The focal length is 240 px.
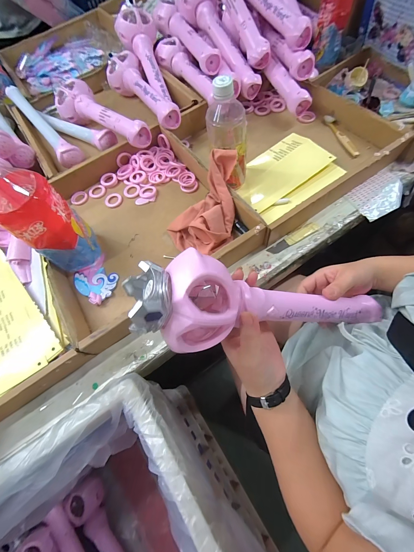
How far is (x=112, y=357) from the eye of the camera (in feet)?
1.23

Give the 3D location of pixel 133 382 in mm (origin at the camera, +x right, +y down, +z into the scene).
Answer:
(-105, 152, 340)

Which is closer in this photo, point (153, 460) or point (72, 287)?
point (153, 460)

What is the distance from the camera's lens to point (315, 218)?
1.488 ft

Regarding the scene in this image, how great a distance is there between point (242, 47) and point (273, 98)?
5.06 inches

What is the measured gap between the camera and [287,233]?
17.39 inches

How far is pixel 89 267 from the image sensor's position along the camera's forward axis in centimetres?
45.8

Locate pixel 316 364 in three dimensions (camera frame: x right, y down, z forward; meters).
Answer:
(0.153, 0.124, 0.332)

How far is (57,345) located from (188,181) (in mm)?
393

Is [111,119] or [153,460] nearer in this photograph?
[153,460]

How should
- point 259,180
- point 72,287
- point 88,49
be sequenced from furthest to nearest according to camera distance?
point 88,49, point 259,180, point 72,287

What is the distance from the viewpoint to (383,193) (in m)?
0.45

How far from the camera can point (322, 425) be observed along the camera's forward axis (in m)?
0.24

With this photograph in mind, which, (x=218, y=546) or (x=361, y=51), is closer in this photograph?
(x=218, y=546)

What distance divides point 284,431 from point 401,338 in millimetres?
167

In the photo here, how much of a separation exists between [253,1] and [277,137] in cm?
30.4

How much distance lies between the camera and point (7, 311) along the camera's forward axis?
1.275 ft

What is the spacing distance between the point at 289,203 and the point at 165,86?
436 mm

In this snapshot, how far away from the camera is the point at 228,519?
33.5 centimetres

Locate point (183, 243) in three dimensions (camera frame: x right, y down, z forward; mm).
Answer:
(-44, -62, 449)

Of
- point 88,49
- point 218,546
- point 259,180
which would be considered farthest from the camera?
point 88,49

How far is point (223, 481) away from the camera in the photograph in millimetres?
512

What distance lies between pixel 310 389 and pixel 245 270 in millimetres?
208
